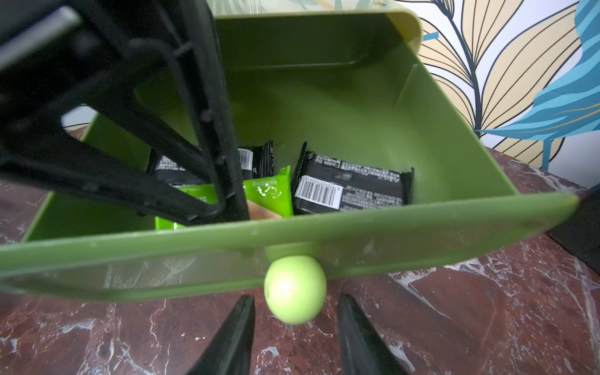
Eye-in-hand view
How far should I advance the hand so its fingertips are level with the bright green packet?
0.034 meters

how much do we shift the wrist sideways to center the fingers on the bright green packet
0.015 meters to the left

Estimate the vertical offset, in the gripper's own frame, from the end-effector axis to the bright green packet.
0.036 meters up

